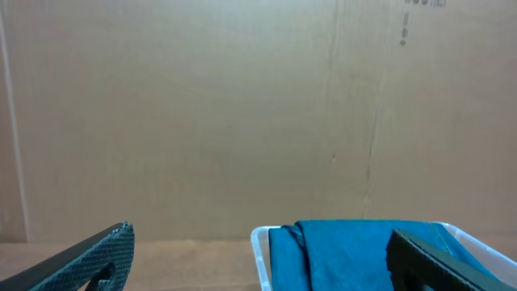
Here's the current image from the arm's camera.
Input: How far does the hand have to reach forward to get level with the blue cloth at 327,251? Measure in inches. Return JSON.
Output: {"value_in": 7.6}
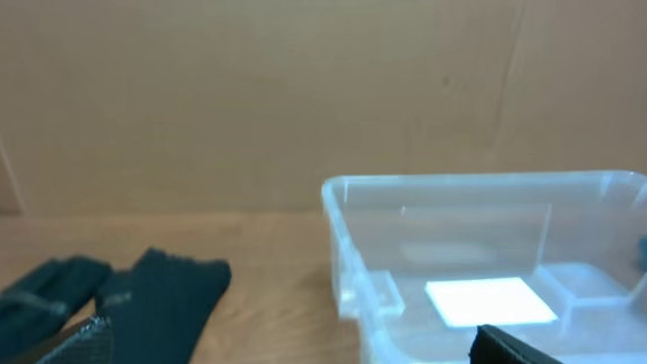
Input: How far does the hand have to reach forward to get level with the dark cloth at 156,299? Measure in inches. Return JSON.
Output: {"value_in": 9.4}
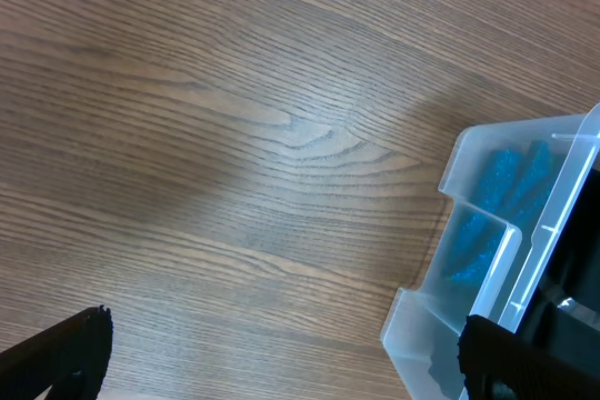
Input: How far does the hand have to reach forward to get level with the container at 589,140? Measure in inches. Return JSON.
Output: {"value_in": 5.0}
